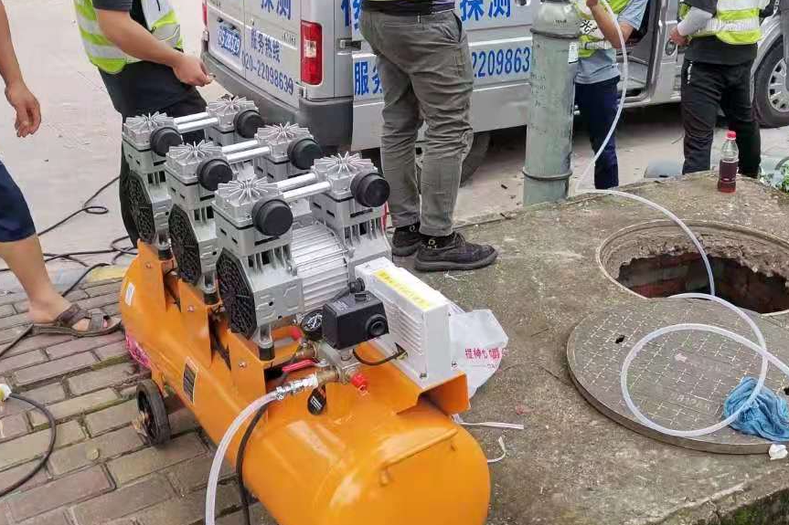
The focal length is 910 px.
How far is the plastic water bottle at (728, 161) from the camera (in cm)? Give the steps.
Opposite edges: (730, 130), (726, 193)
Physical size ~ 31.2 cm
Size in the image = sqrt((730 - 726)**2 + (193 - 130)**2) = 63 px
Depth = focal length * physical size / size in the image = 910 * 31.2 / 63 = 450.7 cm
